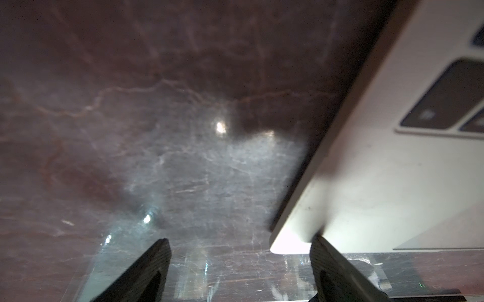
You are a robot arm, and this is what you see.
Q1. Distance between end-effector fingertips and the laptop in cm?
A1. 7.4 cm

